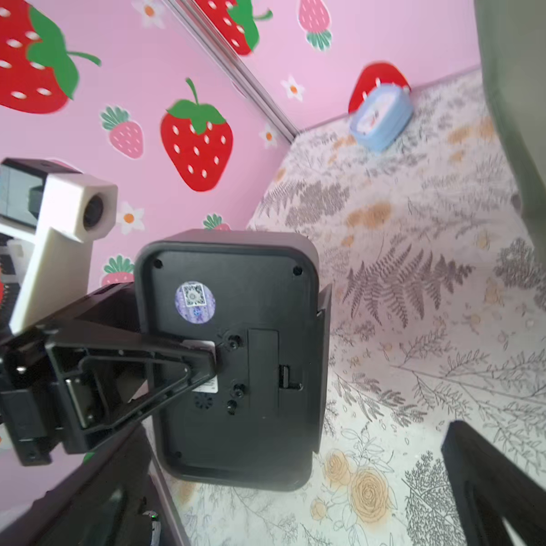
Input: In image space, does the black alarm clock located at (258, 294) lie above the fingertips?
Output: yes
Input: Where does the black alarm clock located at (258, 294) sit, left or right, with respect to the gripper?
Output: left
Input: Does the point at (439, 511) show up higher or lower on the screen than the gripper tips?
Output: lower
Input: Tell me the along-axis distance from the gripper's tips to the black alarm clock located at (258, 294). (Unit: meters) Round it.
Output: 0.06 m
